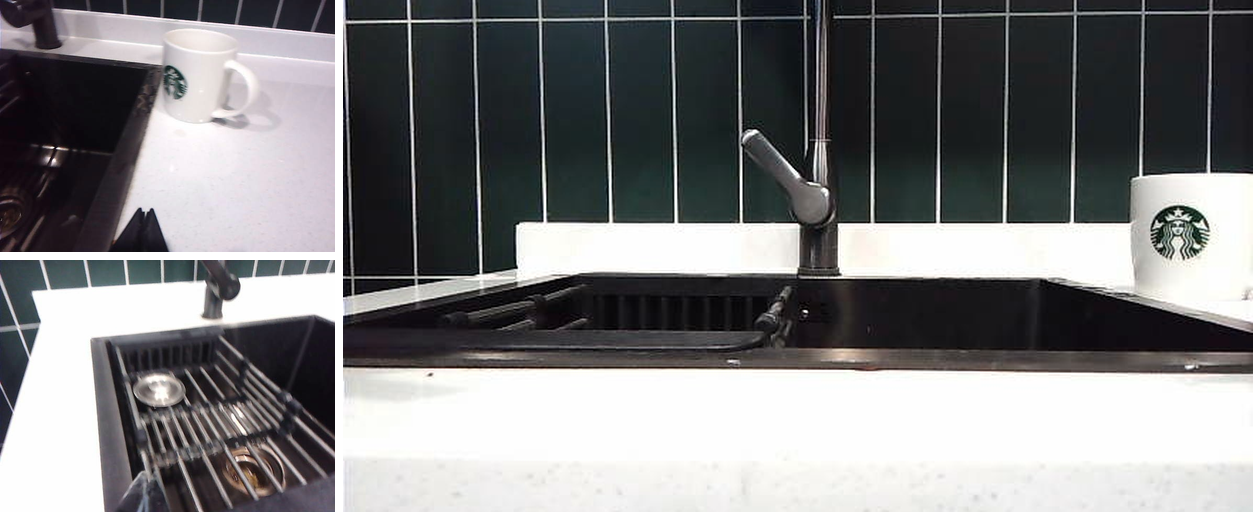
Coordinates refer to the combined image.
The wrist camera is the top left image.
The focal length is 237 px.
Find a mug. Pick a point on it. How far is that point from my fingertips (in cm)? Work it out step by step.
Where the fingertips would meet: pixel (148, 218), depth: about 9.6 cm
Mug: pixel (201, 76), depth: about 25.1 cm
Ahead = object depth - fingertip depth = 25.1 - 9.6 = 15.5 cm
Right of the fingertips: about 4.2 cm
Down from the fingertips: about -8.9 cm
Distance = sqrt(ahead^2 + right^2 + down^2) = sqrt(15.5^2 + 4.2^2 + (-8.9)^2) = 18.4 cm
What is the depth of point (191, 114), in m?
0.284
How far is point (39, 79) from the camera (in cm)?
43.8
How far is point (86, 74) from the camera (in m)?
0.423
